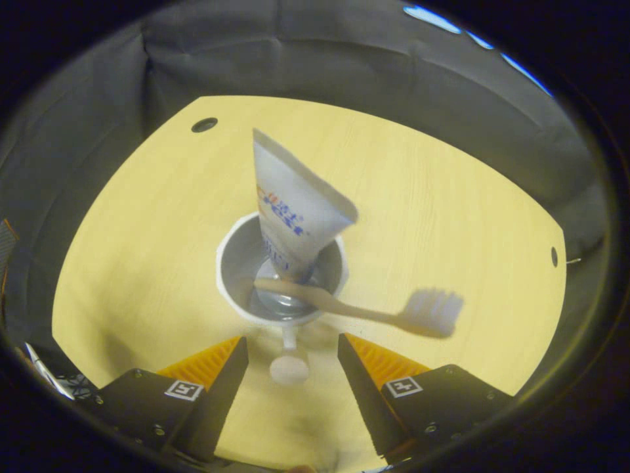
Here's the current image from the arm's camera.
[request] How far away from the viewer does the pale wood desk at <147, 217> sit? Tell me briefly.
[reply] Around 8.8 in.
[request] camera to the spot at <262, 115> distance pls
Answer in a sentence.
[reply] The spot at <262, 115> sits about 12.5 in away.
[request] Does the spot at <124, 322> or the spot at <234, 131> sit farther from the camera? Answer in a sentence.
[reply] It would be the spot at <234, 131>.
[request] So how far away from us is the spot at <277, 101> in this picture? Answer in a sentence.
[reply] The camera is 13.6 in from the spot at <277, 101>.
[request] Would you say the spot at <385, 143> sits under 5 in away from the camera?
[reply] No
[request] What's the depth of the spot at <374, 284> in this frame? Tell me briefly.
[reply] Looks like 8.5 in.
